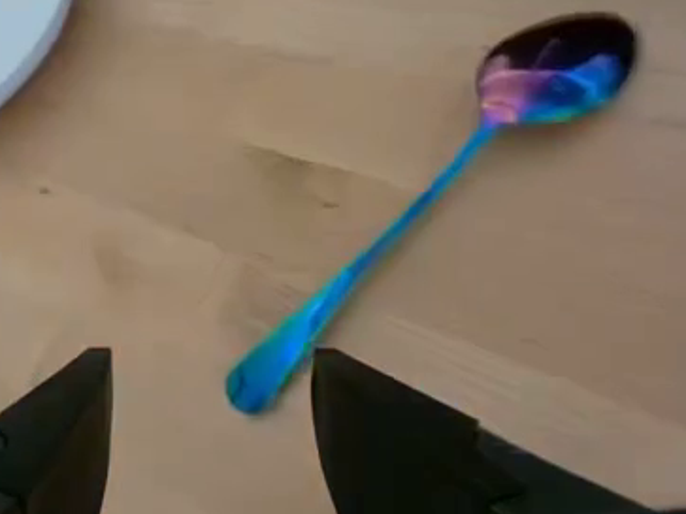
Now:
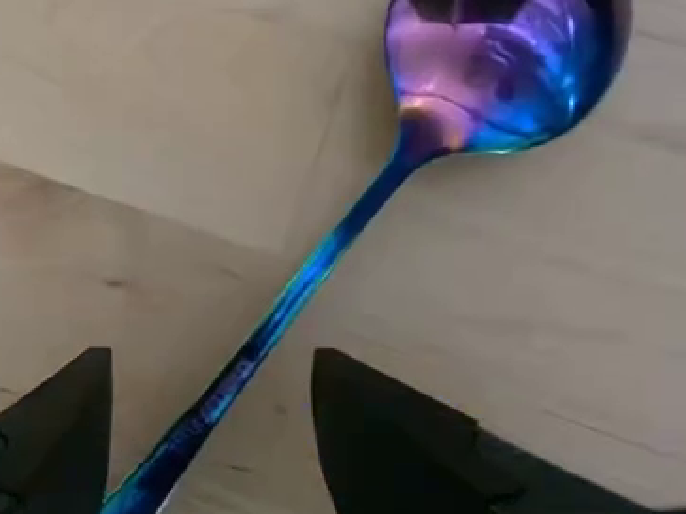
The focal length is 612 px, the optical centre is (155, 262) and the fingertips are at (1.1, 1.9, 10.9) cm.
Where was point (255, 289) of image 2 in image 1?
[399, 205]
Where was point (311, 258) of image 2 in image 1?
[431, 187]
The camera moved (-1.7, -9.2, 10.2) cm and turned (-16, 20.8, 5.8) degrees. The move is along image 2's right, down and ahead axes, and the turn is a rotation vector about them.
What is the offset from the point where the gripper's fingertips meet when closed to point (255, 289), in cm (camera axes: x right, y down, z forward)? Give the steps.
Match in image 1: (399, 205)
Lens distortion: small
Corrected for the turn = (399, 205) rotated by (16, -20.8, -5.8) degrees = (157, 19)
Parallax in y = 19 - 289 = -270 px
Pixels from centre = 19 - 262 = -243 px
Depth = (focal length × move down - pixels from centre × move ahead) / parallax = (612 × (-9.2) - (-243) × 10.2) / (-270) = (-5630.4 - (-2478.6)) / (-270) = -3151.8 / (-270) = 11.7 cm
Right of the camera = (x - centre x) × depth / focal length = (255 - 155) × 11.7 / 612 = 1.9 cm
Down from the camera = (y - centre y) × depth / focal length = (289 - 262) × 11.7 / 612 = 0.5 cm
From the fingertips = (right, down, depth) - fingertips = (1.9, 0.5, 11.7) - (1.1, 1.9, 10.9) = (0.8, -1.4, 0.8) cm
Between the fingers? maybe
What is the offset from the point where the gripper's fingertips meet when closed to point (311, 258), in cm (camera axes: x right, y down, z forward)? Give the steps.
Match in image 1: (431, 187)
Lens distortion: small
Corrected for the turn = (431, 187) rotated by (16, -20.8, -5.8) degrees = (185, -1)
Parallax in y = -1 - 258 = -259 px
Pixels from centre = -1 - 262 = -263 px
Depth = (focal length × move down - pixels from centre × move ahead) / parallax = (612 × (-9.2) - (-263) × 10.2) / (-259) = (-5630.4 - (-2682.6)) / (-259) = -2947.8 / (-259) = 11.4 cm
Right of the camera = (x - centre x) × depth / focal length = (311 - 155) × 11.4 / 612 = 2.9 cm
Down from the camera = (y - centre y) × depth / focal length = (258 - 262) × 11.4 / 612 = -0.1 cm
From the fingertips = (right, down, depth) - fingertips = (2.9, -0.1, 11.4) - (1.1, 1.9, 10.9) = (1.8, -2.0, 0.5) cm
Between the fingers? maybe
